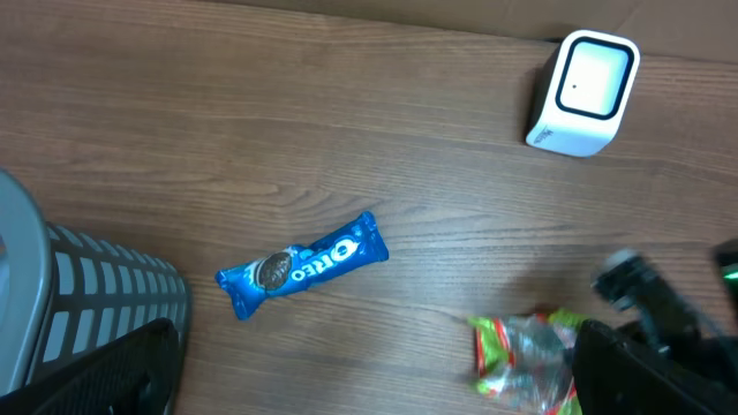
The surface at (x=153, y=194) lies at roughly 18.5 in from the camera.
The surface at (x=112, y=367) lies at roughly 2.8 in from the camera.
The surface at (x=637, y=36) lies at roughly 19.0 in from the camera.
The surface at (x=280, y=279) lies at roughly 16.5 in from the camera.
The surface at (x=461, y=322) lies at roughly 17.4 in from the camera.
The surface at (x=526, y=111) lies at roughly 19.5 in from the camera.
